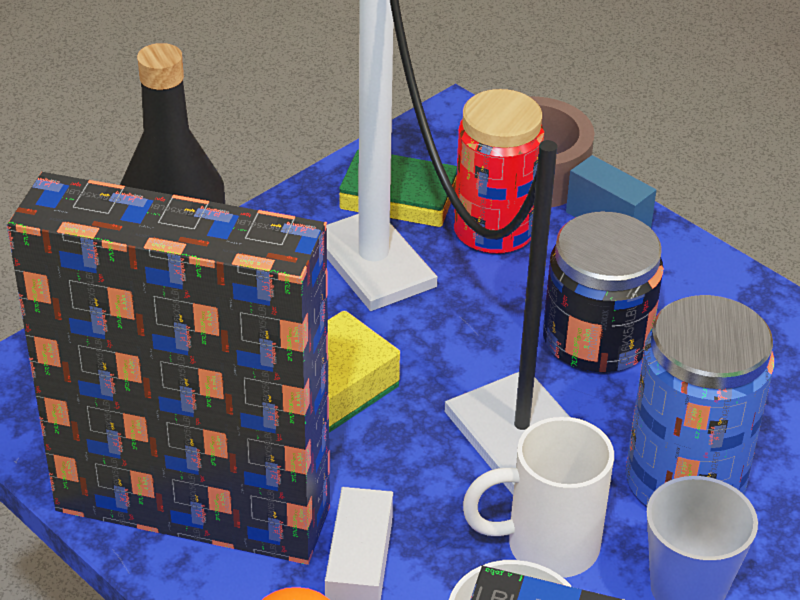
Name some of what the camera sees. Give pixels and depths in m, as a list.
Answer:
- jar (602, 291): 1.338 m
- sponge (407, 190): 1.525 m

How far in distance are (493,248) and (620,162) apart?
118.5 cm

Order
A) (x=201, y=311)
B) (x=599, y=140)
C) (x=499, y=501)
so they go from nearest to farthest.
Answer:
(x=201, y=311) < (x=499, y=501) < (x=599, y=140)

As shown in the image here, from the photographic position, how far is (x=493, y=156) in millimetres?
1426

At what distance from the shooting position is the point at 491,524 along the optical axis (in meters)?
1.239

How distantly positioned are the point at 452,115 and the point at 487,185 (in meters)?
0.218

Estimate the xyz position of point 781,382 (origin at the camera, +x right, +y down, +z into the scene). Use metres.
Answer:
(0.302, 0.065, 1.392)

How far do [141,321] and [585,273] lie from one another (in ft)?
1.220

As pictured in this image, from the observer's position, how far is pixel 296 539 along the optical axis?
1230 millimetres

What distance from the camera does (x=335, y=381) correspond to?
1.328m

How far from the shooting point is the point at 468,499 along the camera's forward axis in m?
1.213

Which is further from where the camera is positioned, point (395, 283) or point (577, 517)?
point (395, 283)

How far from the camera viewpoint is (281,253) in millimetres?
1080

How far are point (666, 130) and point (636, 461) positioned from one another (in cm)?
149.2

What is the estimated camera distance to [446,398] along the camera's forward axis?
4.501 feet

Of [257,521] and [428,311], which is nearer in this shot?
[257,521]

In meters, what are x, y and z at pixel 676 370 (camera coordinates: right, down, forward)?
(0.188, 0.048, 1.193)

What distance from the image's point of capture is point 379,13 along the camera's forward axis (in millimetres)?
1306
